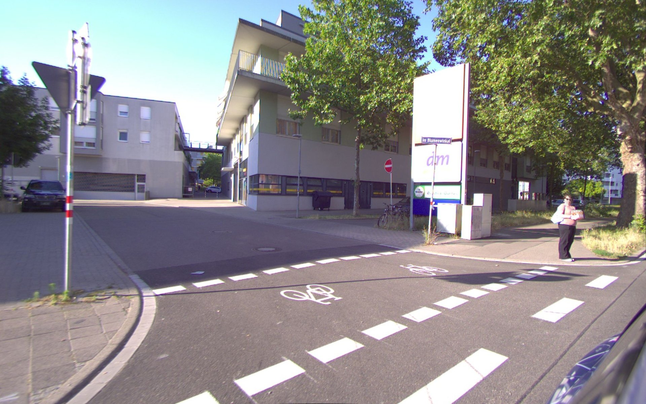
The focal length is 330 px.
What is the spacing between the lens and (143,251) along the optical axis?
7.86 meters

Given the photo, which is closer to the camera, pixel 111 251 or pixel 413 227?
pixel 111 251

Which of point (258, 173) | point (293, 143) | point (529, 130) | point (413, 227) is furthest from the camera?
point (529, 130)

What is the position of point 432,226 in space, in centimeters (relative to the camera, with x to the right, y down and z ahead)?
(475, 115, 1396)

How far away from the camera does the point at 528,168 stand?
49913mm

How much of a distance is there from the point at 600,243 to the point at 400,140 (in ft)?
74.0

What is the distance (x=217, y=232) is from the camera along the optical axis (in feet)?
37.0

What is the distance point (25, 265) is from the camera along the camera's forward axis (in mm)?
6221

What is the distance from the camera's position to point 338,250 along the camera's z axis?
8.47m

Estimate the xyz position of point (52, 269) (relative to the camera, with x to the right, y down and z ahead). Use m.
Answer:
(-4.73, 1.22, 5.95)

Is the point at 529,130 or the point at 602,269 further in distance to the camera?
the point at 529,130

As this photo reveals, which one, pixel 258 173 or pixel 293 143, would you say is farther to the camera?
pixel 293 143

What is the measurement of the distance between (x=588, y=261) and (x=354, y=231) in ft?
22.7

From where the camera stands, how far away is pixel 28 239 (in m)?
9.03

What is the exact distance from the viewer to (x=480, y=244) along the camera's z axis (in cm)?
1004

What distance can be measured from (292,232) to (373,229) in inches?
130

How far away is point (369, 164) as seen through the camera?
2938 centimetres

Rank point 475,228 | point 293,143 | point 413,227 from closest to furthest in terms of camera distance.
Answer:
point 475,228
point 413,227
point 293,143

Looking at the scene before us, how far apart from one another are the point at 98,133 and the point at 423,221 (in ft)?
128

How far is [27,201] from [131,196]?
2614cm

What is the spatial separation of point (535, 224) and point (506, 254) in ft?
32.6

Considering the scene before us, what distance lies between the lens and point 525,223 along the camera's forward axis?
17.1 m

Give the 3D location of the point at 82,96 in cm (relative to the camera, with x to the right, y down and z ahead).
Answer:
(-335, -138, 474)
